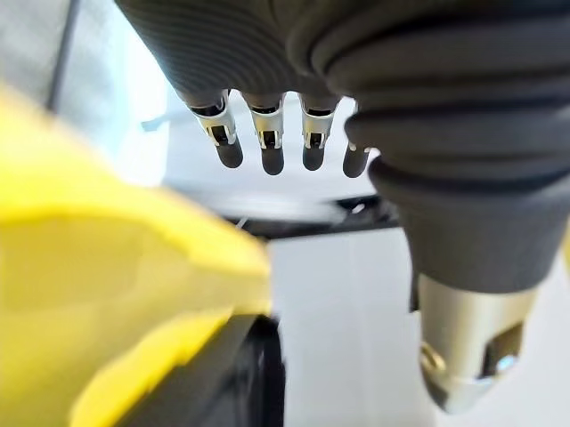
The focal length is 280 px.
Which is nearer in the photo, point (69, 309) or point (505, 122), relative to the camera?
point (505, 122)

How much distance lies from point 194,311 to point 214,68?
8.3 cm

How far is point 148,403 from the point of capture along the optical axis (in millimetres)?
83

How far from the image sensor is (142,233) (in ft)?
0.420

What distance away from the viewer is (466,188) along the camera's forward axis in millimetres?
48

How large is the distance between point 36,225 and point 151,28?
0.085 metres

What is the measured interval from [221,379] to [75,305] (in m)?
0.060

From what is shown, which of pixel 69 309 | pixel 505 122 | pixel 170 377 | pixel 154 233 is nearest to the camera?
pixel 505 122

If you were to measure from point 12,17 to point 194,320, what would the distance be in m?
0.792

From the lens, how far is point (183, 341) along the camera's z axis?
0.088 meters

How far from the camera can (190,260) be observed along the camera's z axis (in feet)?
0.481

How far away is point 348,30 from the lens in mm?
48

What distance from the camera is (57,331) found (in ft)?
0.306

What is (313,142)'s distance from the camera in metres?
0.172

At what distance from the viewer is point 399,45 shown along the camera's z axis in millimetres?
45

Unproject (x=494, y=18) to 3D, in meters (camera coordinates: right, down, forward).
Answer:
(0.027, -0.029, 0.037)

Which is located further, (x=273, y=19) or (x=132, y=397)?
(x=132, y=397)

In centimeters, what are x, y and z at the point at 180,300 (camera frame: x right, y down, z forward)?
(-3.9, 2.5, 10.0)

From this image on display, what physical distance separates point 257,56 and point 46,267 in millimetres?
102

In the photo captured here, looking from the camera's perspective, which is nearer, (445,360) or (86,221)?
(445,360)

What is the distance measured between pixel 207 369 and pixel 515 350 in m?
0.082

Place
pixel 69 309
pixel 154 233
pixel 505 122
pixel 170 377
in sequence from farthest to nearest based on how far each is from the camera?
pixel 154 233 → pixel 69 309 → pixel 170 377 → pixel 505 122

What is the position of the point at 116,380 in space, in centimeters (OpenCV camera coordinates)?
(-5.6, 4.8, 8.9)
